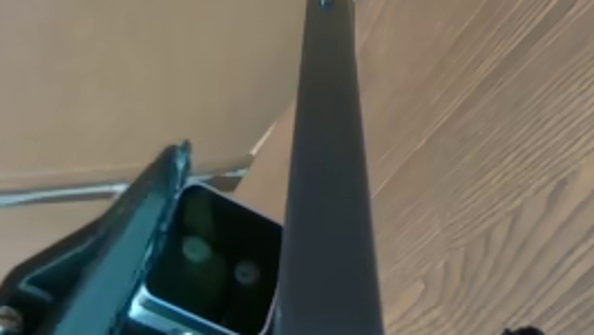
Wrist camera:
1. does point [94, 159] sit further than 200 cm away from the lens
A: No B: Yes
A
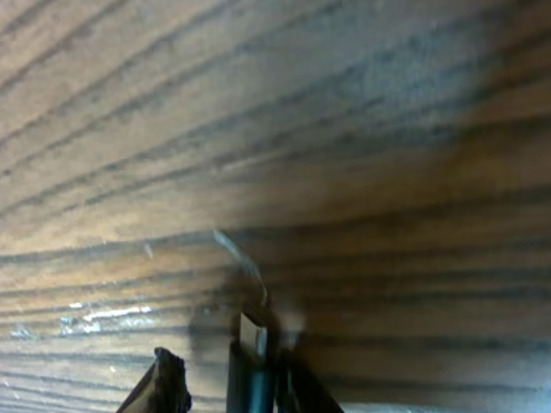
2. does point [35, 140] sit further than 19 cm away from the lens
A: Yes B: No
B
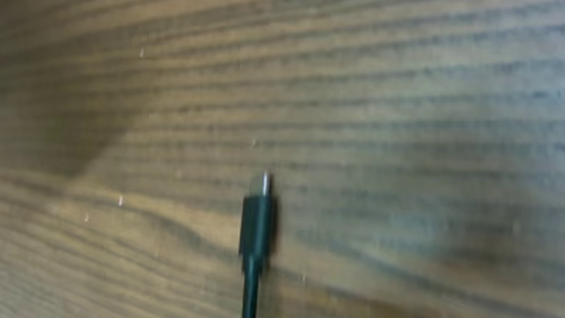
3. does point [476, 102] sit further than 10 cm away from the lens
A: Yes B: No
A
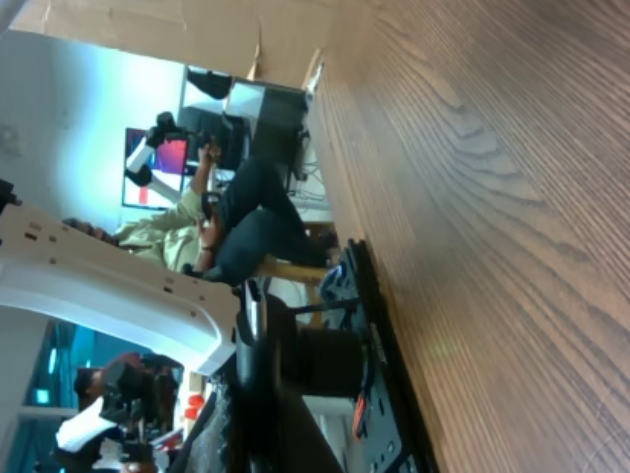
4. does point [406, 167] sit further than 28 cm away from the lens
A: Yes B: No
A
